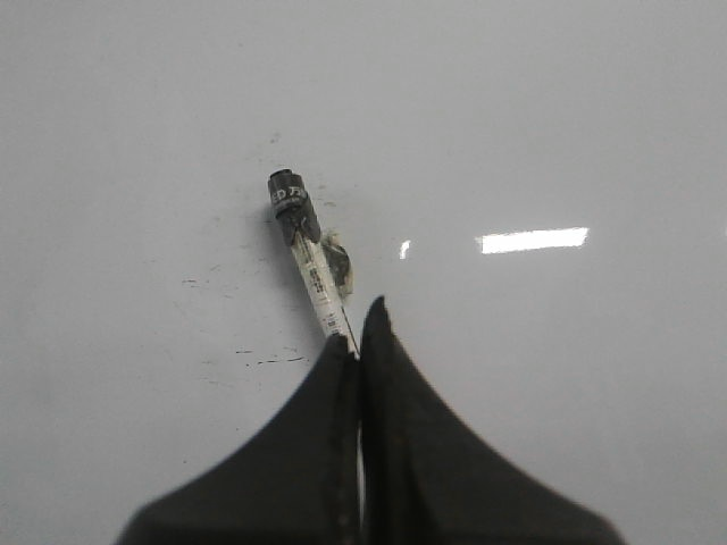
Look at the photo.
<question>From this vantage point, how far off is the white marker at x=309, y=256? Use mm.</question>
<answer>292 millimeters</answer>
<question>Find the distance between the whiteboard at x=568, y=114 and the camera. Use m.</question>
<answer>0.331 meters</answer>
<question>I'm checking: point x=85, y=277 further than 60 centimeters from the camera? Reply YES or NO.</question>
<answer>NO</answer>
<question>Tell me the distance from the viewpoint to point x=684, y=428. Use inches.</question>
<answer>12.3 inches</answer>
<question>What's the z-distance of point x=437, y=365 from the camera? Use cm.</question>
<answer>31.7 centimeters</answer>
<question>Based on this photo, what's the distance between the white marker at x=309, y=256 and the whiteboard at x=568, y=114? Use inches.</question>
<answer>6.9 inches</answer>
